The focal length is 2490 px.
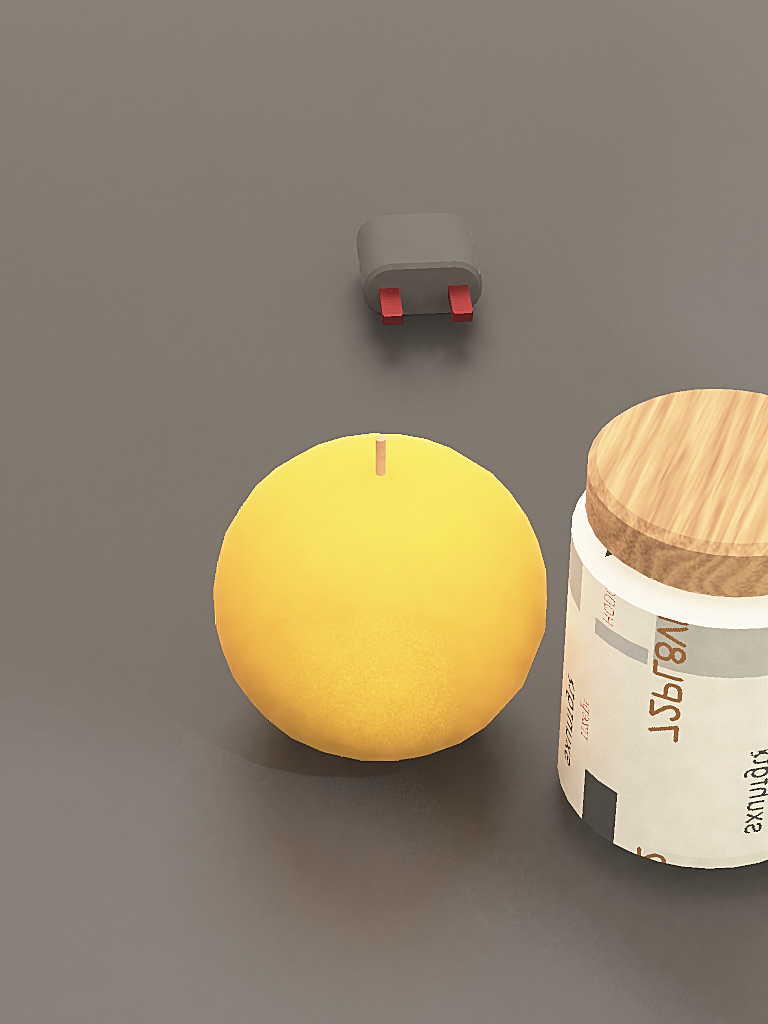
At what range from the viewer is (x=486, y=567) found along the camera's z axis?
0.59m

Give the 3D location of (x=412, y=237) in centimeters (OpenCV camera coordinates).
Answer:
(0.9, -8.8, 80.0)

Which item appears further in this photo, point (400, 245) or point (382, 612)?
point (400, 245)

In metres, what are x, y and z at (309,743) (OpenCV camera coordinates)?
(-0.018, 0.057, 0.612)

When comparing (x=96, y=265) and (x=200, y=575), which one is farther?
(x=96, y=265)

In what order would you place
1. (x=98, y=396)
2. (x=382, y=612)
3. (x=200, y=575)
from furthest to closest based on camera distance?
(x=98, y=396) → (x=200, y=575) → (x=382, y=612)

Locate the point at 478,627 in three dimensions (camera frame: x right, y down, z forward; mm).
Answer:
(22, 27, 590)

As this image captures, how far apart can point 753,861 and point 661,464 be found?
10.2 cm

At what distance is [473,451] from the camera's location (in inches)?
29.12

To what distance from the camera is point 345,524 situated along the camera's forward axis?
0.59 m

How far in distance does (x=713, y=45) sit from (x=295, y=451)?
12.08 inches

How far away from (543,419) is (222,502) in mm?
104

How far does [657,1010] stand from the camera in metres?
0.57

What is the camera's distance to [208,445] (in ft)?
2.43

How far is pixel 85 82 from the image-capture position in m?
0.93

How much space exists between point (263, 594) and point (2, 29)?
439 millimetres

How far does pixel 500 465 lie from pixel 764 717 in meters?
0.19

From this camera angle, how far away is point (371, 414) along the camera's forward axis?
755 millimetres

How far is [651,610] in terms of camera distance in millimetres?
553

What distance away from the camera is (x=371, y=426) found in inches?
29.52

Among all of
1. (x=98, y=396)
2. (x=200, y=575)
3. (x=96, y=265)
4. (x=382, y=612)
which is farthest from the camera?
(x=96, y=265)

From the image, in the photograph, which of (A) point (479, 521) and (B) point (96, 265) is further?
(B) point (96, 265)

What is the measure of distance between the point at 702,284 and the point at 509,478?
12.7 centimetres
